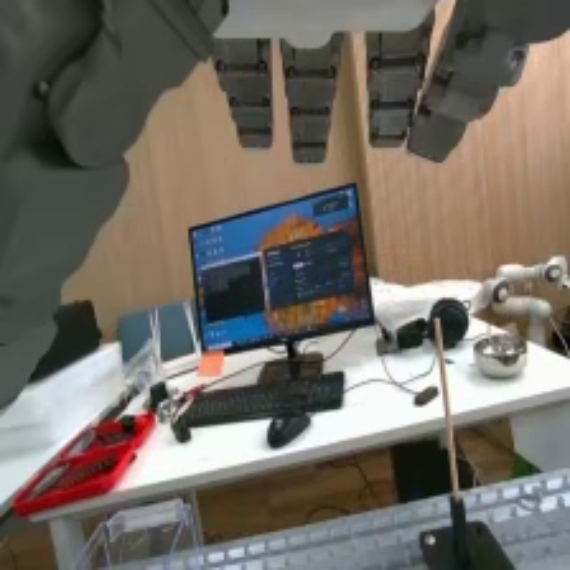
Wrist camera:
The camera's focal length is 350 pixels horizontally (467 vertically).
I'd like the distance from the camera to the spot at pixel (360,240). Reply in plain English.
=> About 1.02 meters from the camera.
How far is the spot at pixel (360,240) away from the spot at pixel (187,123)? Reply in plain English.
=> Just about 2.18 meters.
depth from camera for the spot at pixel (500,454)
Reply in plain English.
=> It's 1.83 meters away.
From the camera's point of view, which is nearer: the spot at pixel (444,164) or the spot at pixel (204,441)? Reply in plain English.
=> The spot at pixel (204,441), it seems.
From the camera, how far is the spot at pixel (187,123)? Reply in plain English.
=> 2.74 meters or so.
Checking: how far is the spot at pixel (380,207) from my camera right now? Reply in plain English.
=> It's about 2.50 meters away.
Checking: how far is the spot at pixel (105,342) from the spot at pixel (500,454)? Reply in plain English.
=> Roughly 2.81 meters.
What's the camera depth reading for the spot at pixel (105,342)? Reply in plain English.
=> Approximately 2.83 meters.
